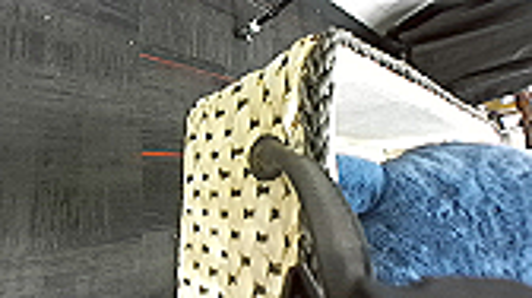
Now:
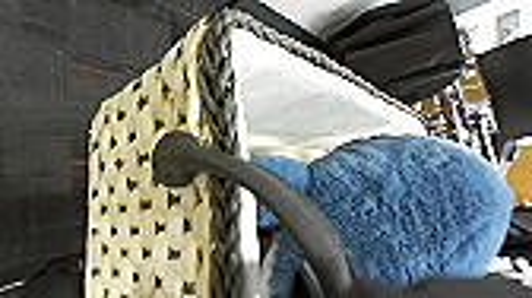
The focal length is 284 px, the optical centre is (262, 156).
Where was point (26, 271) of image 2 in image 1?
out of view
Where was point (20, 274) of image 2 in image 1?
out of view
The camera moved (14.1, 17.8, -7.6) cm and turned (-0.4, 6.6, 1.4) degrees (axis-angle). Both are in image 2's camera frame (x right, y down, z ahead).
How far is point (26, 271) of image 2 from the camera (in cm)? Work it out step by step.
Match in image 1: out of view, so can't triangulate
Depth ≈ 73.0 cm
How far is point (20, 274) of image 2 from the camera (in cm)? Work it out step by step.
Match in image 1: out of view, so can't triangulate
Depth ≈ 71.9 cm
